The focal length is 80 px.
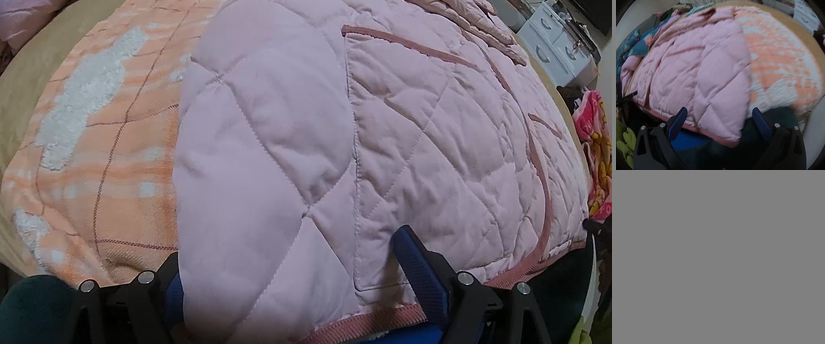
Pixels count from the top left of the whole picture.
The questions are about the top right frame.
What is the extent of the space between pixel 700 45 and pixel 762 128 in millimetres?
201

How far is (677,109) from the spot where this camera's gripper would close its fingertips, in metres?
0.08

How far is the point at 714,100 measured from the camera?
114 millimetres

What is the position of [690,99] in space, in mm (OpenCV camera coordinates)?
(-48, 23, 124)

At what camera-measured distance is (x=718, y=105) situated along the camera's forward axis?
11.1 cm

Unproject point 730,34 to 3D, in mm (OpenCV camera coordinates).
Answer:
(25, -123, 163)

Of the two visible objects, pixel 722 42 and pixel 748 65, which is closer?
pixel 748 65

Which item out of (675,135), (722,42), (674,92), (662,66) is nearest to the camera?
(675,135)

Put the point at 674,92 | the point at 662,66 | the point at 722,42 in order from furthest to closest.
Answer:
the point at 662,66
the point at 722,42
the point at 674,92

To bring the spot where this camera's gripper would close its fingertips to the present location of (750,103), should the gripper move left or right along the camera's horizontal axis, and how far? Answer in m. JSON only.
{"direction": "right", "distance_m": 0.047}

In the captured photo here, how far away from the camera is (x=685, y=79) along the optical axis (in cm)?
13.3

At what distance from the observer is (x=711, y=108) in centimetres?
11.5

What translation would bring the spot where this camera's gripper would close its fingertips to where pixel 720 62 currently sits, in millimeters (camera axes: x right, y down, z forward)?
(0, -75, 0)

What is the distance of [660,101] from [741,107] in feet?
0.56

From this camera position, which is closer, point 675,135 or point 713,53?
point 675,135

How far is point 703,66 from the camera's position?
0.440ft

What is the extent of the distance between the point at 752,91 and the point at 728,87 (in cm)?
4.4

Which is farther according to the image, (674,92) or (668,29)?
(668,29)

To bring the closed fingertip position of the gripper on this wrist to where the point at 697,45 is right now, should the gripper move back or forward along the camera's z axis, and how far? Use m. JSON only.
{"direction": "forward", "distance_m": 0.045}

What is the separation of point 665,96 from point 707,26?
0.28m

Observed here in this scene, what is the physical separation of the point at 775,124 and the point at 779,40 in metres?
0.24

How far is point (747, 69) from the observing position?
0.13 m

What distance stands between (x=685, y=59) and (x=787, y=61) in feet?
0.77

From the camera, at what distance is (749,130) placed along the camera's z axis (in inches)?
3.93

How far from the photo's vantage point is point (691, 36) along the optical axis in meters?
0.23

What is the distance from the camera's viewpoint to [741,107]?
0.11 m

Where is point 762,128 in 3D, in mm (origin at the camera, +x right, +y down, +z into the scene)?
(49, 49, 73)
